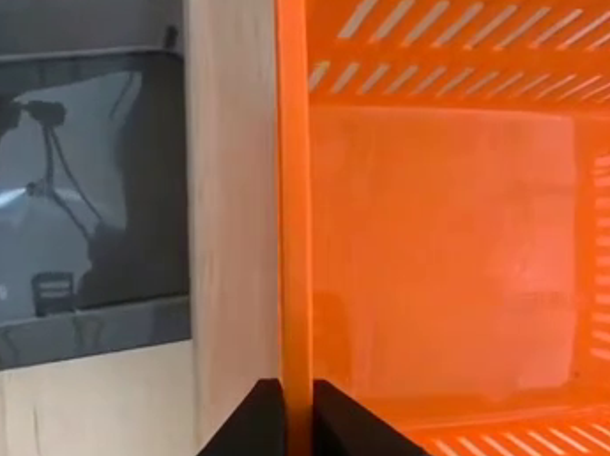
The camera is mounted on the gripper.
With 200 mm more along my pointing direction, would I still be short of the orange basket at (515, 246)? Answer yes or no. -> No.
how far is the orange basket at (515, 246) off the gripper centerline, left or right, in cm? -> Looks like 9.3 cm to the right.
